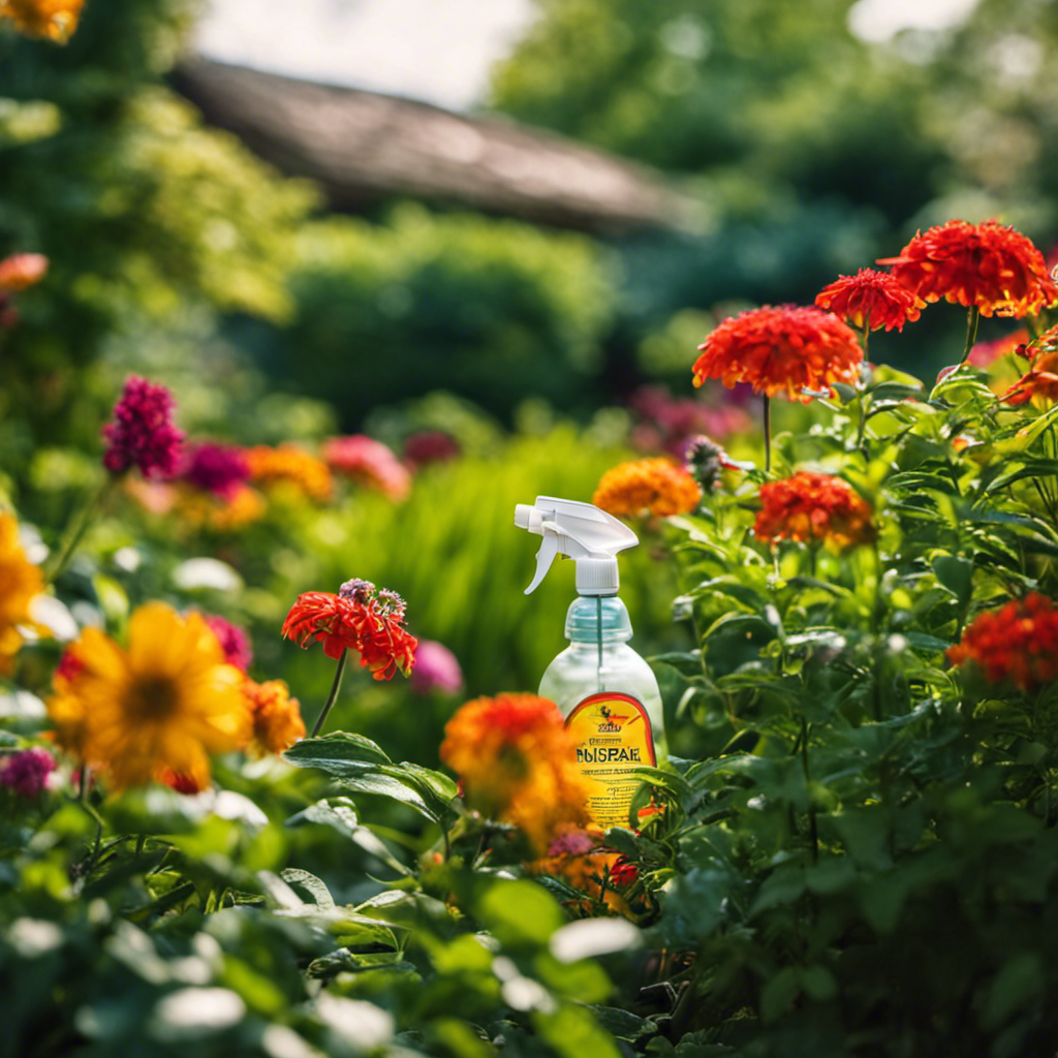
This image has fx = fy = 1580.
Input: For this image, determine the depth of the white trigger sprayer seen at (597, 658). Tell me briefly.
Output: Roughly 112.3 cm from the viewpoint.
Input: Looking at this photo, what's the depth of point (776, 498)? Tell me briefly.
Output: Roughly 90.0 cm.
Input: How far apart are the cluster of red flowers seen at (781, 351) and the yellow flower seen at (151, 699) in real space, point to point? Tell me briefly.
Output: About 42.7 cm, straight-line.
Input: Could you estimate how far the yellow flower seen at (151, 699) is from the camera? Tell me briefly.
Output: Roughly 82.9 cm from the viewpoint.
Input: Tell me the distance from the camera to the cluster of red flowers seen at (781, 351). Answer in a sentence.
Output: It's roughly 96.7 cm from the lens.
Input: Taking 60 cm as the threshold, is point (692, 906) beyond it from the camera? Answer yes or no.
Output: Yes.
